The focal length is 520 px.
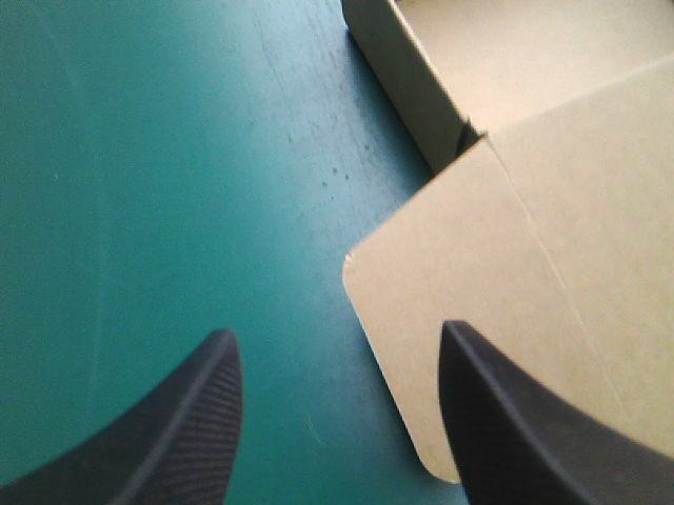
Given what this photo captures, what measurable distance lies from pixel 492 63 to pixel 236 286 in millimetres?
251

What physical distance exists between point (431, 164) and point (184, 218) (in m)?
0.18

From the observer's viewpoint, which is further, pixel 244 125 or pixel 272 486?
pixel 244 125

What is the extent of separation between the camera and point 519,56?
39.4cm

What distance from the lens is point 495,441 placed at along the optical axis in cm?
8.5

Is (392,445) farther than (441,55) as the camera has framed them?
No

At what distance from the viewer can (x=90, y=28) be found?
1.500ft

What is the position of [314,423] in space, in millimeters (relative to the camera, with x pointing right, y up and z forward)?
(-11, -117, 309)

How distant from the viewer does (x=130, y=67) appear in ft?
1.43

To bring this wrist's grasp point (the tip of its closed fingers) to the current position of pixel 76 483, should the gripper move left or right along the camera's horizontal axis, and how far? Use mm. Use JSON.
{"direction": "left", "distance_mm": 33}

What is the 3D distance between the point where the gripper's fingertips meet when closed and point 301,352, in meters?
0.21

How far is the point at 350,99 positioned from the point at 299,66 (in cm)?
5.3

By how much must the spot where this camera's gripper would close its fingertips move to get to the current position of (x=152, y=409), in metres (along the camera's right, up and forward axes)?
(-0.030, 0.002, -0.037)

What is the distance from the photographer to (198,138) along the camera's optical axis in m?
0.40

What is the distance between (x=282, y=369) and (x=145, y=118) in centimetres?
22.8

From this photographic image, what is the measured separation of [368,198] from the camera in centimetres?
36.4

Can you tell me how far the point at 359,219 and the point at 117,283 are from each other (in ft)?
0.56

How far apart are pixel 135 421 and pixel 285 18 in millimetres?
412

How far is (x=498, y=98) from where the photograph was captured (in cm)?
38.2

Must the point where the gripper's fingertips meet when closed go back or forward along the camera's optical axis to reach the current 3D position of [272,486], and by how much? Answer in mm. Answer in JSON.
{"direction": "forward", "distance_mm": 178}

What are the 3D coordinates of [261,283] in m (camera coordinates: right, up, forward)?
(-0.048, -0.038, 0.348)

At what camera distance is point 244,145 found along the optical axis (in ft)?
1.29

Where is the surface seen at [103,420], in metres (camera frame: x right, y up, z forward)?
(-0.141, -0.120, 0.324)

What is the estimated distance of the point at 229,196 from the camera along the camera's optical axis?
1.238ft
